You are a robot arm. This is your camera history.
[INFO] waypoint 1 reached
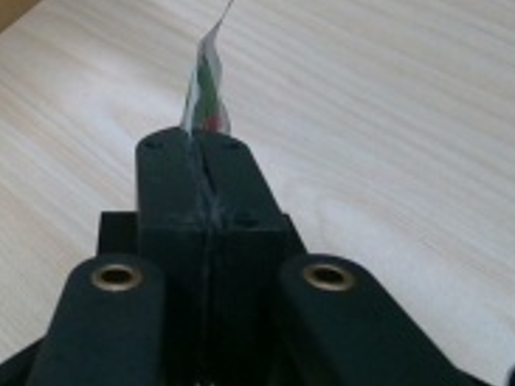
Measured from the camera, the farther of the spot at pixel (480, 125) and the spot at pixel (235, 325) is the spot at pixel (480, 125).
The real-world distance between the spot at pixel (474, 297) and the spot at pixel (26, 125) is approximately 17.6 cm.
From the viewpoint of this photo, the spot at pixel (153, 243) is 8.1 cm away.
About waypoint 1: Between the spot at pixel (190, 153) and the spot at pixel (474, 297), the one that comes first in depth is the spot at pixel (190, 153).
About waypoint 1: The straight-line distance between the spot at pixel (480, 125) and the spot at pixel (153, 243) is 20.5 cm.
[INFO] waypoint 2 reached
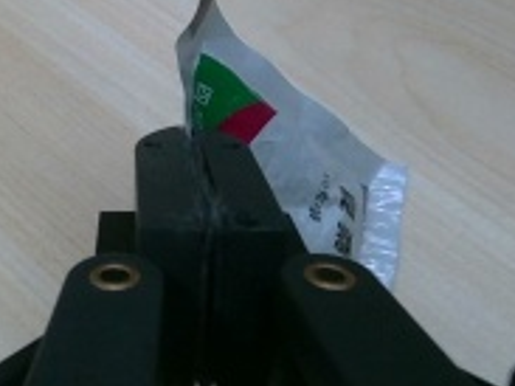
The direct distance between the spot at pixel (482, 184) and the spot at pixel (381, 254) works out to 4.2 cm.
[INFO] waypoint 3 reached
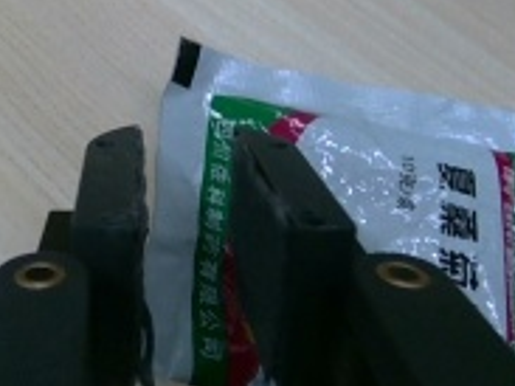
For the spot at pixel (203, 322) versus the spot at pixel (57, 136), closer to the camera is the spot at pixel (203, 322).
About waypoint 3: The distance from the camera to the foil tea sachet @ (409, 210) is 12.4 cm.
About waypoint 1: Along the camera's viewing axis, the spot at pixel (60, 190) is 22.8 cm out.
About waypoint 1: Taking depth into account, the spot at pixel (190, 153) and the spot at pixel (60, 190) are 13.5 cm apart.
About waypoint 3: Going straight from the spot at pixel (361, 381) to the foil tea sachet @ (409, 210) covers 5.6 cm.
